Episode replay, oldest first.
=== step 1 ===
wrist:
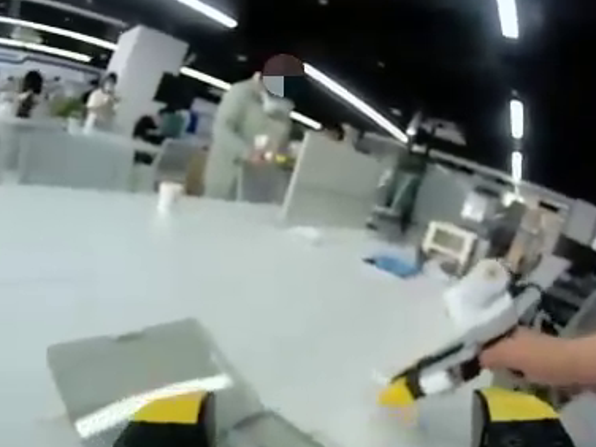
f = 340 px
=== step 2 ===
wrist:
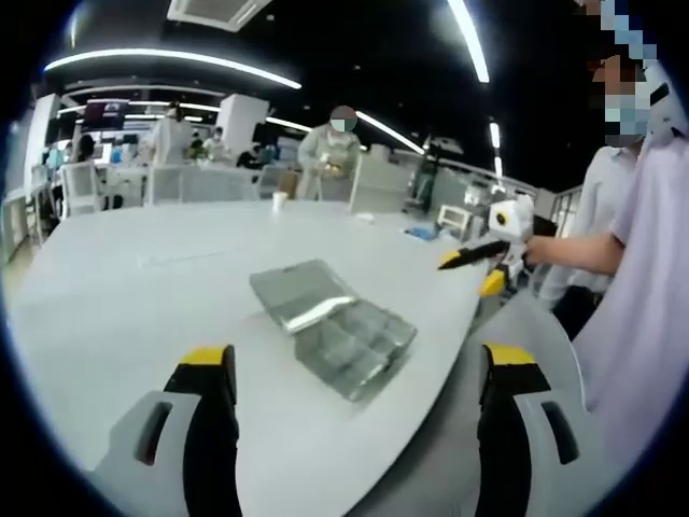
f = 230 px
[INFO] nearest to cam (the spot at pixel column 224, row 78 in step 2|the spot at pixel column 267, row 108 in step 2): spot at pixel column 224, row 78 in step 2
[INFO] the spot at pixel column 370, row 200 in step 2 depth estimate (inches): 58
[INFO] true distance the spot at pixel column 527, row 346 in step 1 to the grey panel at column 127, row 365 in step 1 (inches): 15
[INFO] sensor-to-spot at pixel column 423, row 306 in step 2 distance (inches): 20
